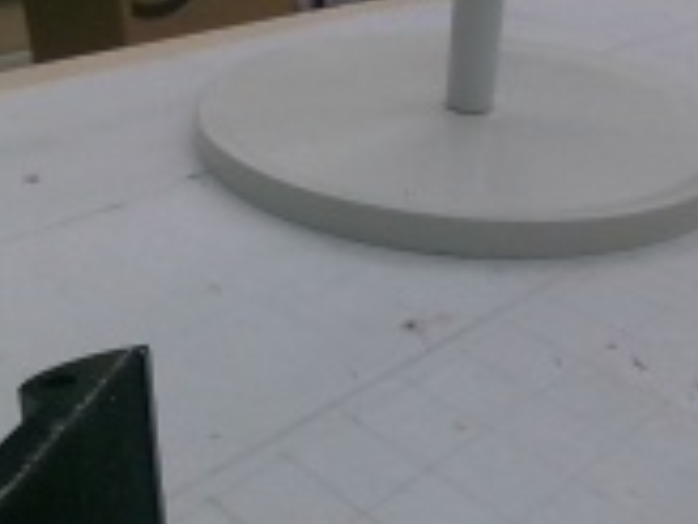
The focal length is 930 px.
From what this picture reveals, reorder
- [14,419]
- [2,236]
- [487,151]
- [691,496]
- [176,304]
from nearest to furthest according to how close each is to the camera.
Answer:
[691,496] < [14,419] < [176,304] < [2,236] < [487,151]

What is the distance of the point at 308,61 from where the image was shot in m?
0.412

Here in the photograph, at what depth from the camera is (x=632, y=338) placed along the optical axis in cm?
24.1

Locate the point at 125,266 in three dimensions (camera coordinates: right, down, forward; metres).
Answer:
(-0.064, 0.002, 0.272)

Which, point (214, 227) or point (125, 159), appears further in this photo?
point (125, 159)

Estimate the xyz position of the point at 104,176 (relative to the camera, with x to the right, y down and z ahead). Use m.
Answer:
(-0.084, -0.028, 0.329)

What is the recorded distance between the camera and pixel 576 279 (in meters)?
0.269

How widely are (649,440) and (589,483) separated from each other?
0.073 feet

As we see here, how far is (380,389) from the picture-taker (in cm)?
21.9

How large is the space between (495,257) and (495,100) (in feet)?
0.378

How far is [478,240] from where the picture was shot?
0.278 metres

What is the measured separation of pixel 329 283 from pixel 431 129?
0.102 meters

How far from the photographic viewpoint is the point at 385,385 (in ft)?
0.723

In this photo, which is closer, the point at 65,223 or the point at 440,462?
the point at 440,462

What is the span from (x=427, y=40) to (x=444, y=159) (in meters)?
0.148

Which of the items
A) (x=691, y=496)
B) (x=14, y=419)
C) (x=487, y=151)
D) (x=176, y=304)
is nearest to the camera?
(x=691, y=496)

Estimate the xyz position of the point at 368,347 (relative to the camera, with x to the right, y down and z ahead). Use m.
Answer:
(0.005, 0.022, 0.235)

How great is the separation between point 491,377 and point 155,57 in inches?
11.43

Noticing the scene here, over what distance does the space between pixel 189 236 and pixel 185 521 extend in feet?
0.411

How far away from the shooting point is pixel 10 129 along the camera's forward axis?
0.365 m

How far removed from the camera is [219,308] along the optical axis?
0.252 m

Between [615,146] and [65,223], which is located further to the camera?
[615,146]

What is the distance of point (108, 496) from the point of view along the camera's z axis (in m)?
0.091
